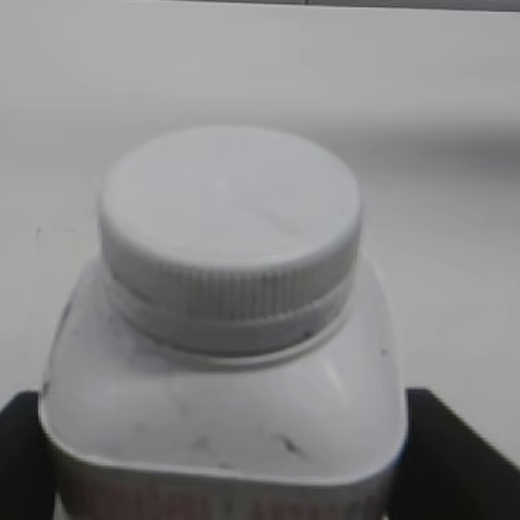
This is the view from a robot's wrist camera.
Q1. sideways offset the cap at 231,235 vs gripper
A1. Right by 0.1cm

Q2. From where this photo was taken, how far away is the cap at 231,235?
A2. 9.3cm

